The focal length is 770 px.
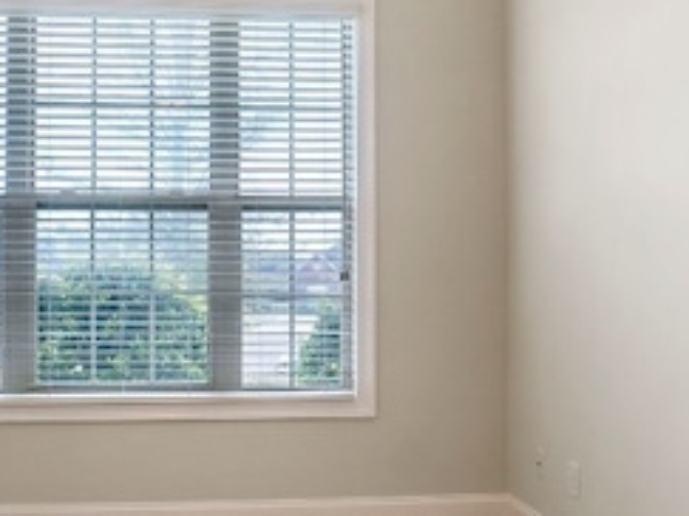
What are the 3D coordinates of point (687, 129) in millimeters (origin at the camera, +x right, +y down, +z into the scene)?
(979, -364, 2353)

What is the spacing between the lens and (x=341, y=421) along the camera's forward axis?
3491 mm

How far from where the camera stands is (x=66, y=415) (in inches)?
130

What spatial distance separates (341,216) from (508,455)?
4.38 ft

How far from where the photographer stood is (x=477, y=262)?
361 centimetres

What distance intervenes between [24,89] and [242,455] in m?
1.91

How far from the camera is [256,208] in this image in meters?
3.55

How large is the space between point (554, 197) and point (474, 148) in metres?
0.58

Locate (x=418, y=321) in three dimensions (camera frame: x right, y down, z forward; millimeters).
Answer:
(322, 301, 3563)

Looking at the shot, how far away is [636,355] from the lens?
2.57m

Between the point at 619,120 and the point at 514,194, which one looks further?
the point at 514,194

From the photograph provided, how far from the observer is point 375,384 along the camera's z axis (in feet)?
11.5

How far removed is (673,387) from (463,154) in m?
1.58

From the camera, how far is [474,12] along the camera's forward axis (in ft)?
12.1

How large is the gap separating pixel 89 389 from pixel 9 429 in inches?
14.9

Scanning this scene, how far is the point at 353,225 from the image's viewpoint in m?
3.61

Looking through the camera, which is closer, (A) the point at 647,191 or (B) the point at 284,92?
(A) the point at 647,191

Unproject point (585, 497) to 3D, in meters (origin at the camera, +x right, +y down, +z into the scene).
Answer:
(0.87, 0.89, 2.87)

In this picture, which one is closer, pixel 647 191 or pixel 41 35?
pixel 647 191

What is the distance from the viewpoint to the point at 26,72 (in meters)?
3.41

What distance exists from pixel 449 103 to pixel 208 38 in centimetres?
114
